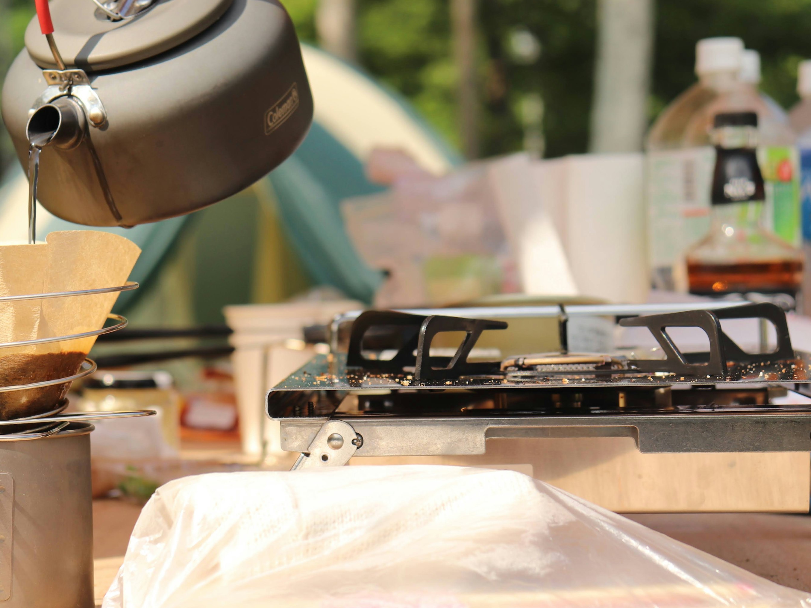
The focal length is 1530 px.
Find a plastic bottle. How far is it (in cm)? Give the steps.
Position in the image: (698, 159)
Edges: (671, 288), (742, 42)
Span in the image = sqrt((742 - 671)**2 + (288 - 42)**2) = 256 px
Physical span ~ 21.0 cm
Depth = focal length * physical span / span in the image = 1530 * 21.0 / 256 = 125.5 cm
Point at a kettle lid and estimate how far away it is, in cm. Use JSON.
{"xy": [133, 12], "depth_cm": 81.4}
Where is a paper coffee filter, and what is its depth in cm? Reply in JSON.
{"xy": [1, 319], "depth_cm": 72.4}
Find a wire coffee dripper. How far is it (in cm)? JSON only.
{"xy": [12, 344], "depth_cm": 72.0}
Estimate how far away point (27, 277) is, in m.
0.73
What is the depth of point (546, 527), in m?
0.67
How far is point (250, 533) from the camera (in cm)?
67.3
